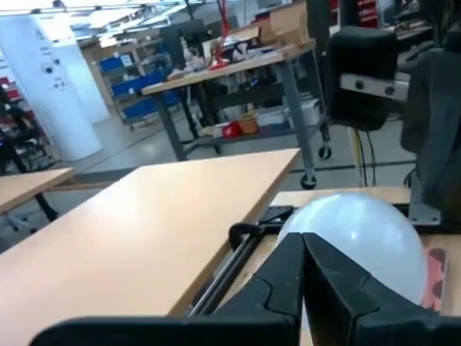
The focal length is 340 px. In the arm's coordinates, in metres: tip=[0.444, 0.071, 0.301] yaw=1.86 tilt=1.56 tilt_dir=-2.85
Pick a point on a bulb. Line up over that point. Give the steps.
Bulb: pixel (362, 243)
Spot straight below the gripper: below the picture
Error right in the picture ≈ 0.022 m
Error up in the picture ≈ 0.019 m
Picture right, in the arm's axes = (cos(yaw), sin(yaw)) = (cos(1.86), sin(1.86)) = (-0.285, 0.958)
Picture up, in the arm's axes = (-sin(yaw), cos(yaw)) = (-0.958, -0.285)
Move = error right × picture right + error up × picture up = 0.022 × (-0.285, 0.958) + 0.019 × (-0.958, -0.285) = (-0.024, 0.016) m
Goal = tip + move = (0.444, 0.071) + (-0.024, 0.016) = (0.420, 0.087) m
Length of the move = √((-0.024)² + 0.016²) = 0.029 m
Lined up before moving (within 0.02 m)? 0.029 ≥ 0.02, so no
